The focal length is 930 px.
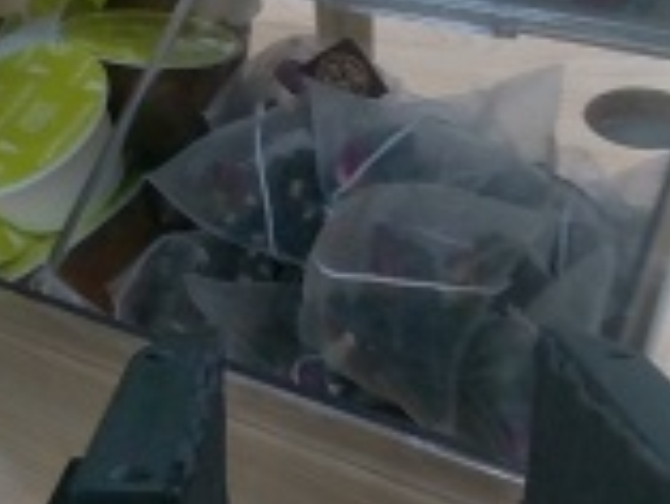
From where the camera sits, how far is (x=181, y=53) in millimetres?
265

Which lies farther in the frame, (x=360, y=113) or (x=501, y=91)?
(x=501, y=91)

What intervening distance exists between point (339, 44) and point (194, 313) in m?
0.092

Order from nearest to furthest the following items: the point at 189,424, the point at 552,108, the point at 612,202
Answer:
the point at 189,424 < the point at 612,202 < the point at 552,108

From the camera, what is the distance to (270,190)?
0.254 meters

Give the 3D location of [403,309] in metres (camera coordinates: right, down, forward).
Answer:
(0.015, 0.013, 0.208)

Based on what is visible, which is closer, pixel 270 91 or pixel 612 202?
pixel 612 202

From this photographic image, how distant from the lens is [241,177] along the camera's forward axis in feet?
0.834

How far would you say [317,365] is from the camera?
0.729ft

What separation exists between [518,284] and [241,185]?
8.3 cm

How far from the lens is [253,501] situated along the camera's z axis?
259 mm

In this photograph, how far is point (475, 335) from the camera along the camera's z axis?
20.7cm

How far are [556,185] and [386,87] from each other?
2.51 inches

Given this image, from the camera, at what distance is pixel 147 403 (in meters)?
0.086

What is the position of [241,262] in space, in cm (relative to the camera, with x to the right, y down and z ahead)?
(-2.6, 0.3, 25.4)

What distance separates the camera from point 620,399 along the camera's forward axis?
8.5 cm

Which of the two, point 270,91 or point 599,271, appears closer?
point 599,271

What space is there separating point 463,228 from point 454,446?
5.1cm

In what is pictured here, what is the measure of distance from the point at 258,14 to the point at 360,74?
0.045 metres

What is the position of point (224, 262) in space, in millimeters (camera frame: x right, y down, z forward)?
(-30, 3, 254)

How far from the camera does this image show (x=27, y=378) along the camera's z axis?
0.987 feet

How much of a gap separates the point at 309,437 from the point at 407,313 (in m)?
0.084

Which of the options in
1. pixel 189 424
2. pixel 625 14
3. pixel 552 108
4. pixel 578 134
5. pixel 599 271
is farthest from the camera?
pixel 578 134
